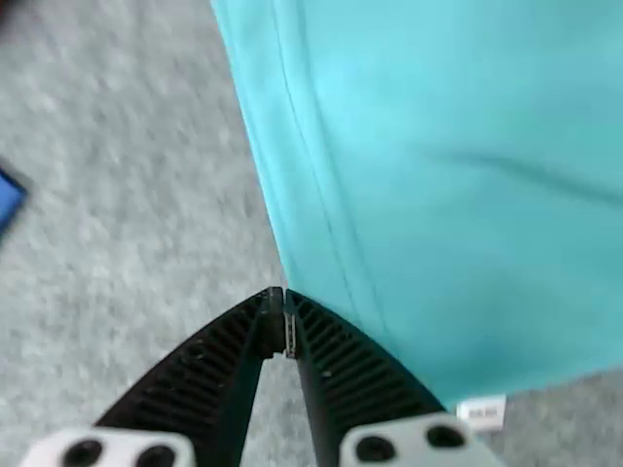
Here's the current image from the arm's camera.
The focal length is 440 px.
Q: depth of pixel (137,235)
1) 49.3 cm 2) 26.0 cm 3) 13.7 cm
A: 3)
Q: depth of the small white label near (482,412)
1) 24.2 cm 2) 14.7 cm 3) 39.9 cm 4) 8.9 cm
A: 2)
Q: depth of pixel (41,281)
1) 8.5 cm 2) 14.1 cm
A: 2)
Q: depth of pixel (104,250)
1) 7.5 cm 2) 13.8 cm 3) 4.0 cm 4) 2.2 cm
A: 2)
